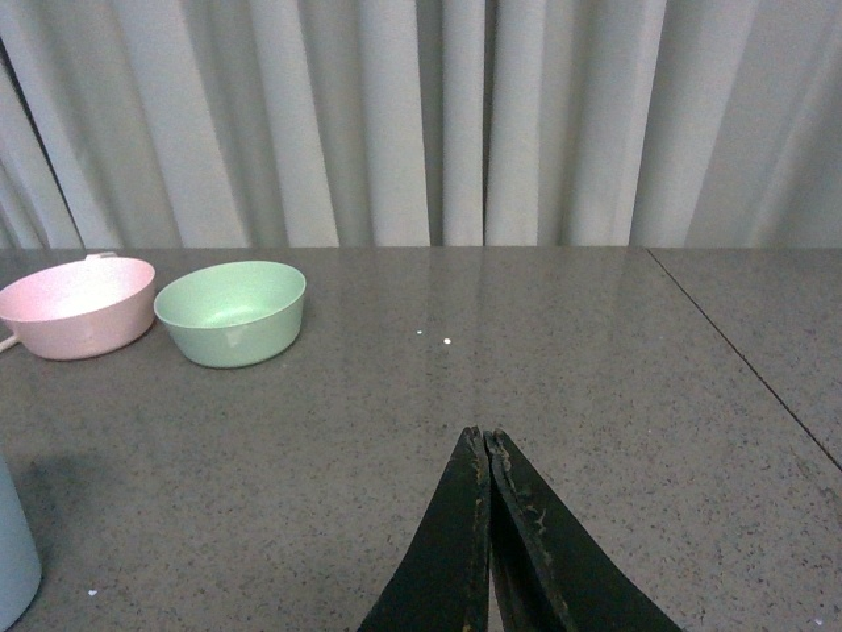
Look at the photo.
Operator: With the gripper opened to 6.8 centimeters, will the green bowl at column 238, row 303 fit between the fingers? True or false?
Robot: False
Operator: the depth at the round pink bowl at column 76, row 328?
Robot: Around 39.6 centimeters
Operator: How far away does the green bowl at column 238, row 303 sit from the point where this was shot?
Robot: Around 47.8 centimeters
